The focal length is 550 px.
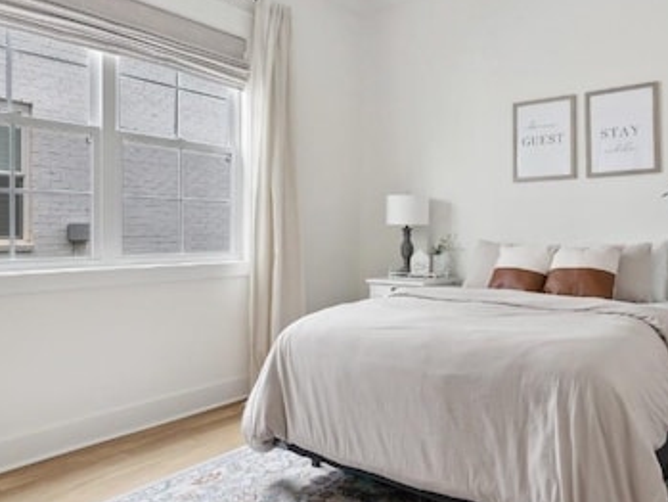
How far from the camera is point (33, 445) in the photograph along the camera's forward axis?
9.43ft

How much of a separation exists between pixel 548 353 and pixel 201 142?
2.65 meters

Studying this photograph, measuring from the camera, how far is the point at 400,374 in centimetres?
192

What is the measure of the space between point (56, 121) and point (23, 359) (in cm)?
115

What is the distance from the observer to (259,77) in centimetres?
366

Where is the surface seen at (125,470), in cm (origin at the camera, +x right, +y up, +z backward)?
(-91, -99, -273)

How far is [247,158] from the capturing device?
3.69 m

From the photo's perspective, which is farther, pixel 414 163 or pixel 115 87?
pixel 414 163

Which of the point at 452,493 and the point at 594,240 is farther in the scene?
the point at 594,240

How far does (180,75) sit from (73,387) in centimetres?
184

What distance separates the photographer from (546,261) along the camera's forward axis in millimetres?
3090

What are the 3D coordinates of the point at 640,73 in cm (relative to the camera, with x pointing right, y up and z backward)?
(183, 106, -300)

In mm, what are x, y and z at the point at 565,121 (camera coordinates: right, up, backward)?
(1492, 831, -3320)

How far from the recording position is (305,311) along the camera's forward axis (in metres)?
3.95

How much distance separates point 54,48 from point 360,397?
7.67ft

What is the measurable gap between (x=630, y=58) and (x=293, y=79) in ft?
7.32

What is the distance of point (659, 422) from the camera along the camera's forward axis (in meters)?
1.68

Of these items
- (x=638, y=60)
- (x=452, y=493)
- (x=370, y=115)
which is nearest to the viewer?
(x=452, y=493)

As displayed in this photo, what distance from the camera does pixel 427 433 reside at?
185 centimetres

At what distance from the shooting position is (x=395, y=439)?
1.94 m

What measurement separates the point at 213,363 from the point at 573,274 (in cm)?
223

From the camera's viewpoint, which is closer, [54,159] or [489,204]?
[54,159]

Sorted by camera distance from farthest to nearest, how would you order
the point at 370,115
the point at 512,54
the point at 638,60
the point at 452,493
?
the point at 370,115 → the point at 512,54 → the point at 638,60 → the point at 452,493
